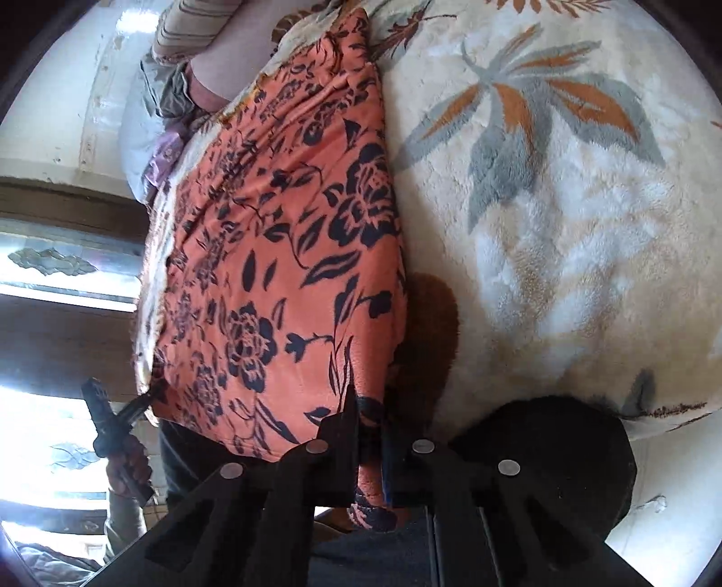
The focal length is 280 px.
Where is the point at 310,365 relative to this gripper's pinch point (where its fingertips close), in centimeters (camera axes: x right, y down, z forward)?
(-3.5, -0.8, 3.7)

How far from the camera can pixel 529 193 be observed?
93 millimetres

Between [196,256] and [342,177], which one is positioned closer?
[342,177]

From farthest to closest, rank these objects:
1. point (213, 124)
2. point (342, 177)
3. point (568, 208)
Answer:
point (213, 124), point (342, 177), point (568, 208)

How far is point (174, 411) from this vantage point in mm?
339

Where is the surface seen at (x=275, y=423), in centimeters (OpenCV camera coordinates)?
(-6.9, 8.0, 19.3)

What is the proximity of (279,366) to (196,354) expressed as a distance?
0.544 ft

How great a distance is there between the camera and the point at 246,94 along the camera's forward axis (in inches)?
15.68

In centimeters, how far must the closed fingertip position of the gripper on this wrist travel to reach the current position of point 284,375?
7.9

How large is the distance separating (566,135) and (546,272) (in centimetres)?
6.7

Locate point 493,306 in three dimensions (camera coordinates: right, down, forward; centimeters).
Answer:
(5.3, -0.5, 10.7)

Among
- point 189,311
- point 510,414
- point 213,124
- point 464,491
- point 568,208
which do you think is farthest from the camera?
point 213,124

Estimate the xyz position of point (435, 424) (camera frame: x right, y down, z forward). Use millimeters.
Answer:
(35, 53, 129)

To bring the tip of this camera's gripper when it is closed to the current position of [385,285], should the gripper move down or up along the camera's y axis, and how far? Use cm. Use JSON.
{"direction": "up", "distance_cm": 5.1}

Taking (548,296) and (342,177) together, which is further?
(342,177)

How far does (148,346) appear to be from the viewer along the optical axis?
1.688 ft

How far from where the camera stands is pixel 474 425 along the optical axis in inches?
4.75

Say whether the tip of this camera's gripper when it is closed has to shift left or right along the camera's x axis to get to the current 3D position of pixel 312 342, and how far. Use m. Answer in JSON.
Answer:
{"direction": "left", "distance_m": 0.033}

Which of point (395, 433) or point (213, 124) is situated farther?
point (213, 124)

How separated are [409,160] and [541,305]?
0.10 meters

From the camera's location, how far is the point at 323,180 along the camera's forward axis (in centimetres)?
17.5

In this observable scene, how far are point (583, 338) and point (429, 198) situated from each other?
0.10m

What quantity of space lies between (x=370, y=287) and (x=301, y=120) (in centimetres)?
21.9

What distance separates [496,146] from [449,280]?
70mm

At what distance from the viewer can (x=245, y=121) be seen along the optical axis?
11.79 inches

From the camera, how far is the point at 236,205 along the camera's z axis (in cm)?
24.7

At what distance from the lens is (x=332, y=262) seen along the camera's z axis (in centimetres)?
15.9
